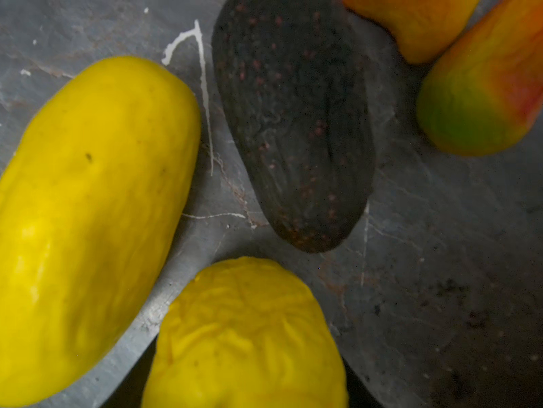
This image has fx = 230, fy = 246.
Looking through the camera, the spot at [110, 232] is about 6.6 cm away.
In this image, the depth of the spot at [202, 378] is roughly 5.8 cm.
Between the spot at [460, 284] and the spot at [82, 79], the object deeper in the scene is the spot at [460, 284].
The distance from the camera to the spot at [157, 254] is 8.8 cm.
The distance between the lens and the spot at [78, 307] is 6.4 cm.
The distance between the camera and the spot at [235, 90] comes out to 7.3 cm.
